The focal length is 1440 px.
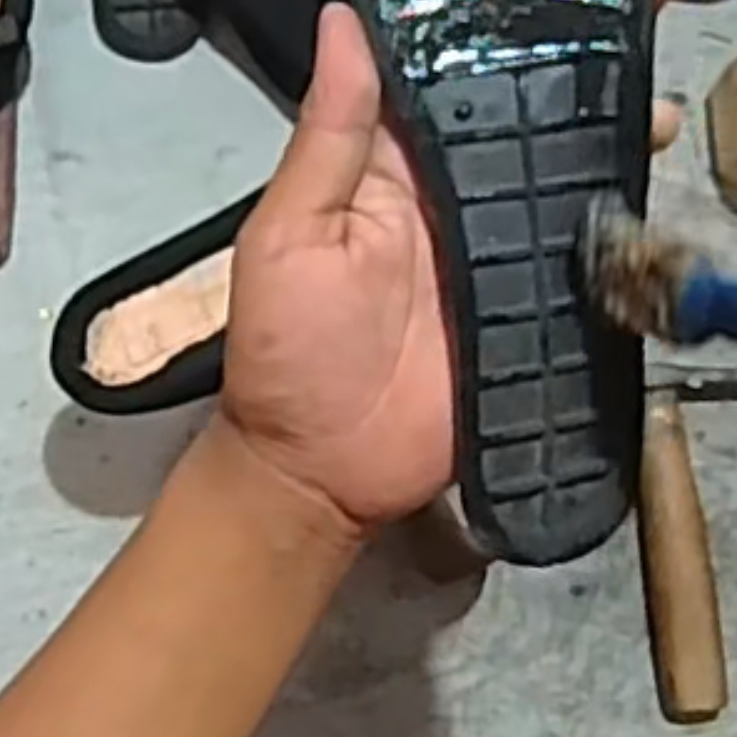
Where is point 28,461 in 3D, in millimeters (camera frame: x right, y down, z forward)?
(-176, 49, 741)

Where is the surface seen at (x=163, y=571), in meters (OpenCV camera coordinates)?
(-0.060, 0.059, 0.414)

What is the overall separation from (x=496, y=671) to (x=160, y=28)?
382mm

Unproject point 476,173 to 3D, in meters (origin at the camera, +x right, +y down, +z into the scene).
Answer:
(0.029, -0.052, 0.399)

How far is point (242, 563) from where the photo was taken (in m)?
0.41

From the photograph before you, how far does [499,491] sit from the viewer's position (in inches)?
16.22

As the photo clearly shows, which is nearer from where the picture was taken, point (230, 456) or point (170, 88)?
point (230, 456)

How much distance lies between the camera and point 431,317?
0.41m

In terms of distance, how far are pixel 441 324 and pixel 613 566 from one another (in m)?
0.38

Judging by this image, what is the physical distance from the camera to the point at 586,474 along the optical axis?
0.42 m

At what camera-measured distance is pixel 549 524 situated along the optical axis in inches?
16.56

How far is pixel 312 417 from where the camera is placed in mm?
394

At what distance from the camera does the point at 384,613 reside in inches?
29.23

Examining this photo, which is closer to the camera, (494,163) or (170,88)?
(494,163)

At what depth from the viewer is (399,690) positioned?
73.7 centimetres

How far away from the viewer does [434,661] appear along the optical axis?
0.74 meters

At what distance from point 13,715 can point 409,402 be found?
0.484 ft

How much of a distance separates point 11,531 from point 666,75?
0.43 meters

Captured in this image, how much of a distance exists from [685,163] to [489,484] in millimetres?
447

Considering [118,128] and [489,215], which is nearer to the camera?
[489,215]

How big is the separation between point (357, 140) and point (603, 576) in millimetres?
422
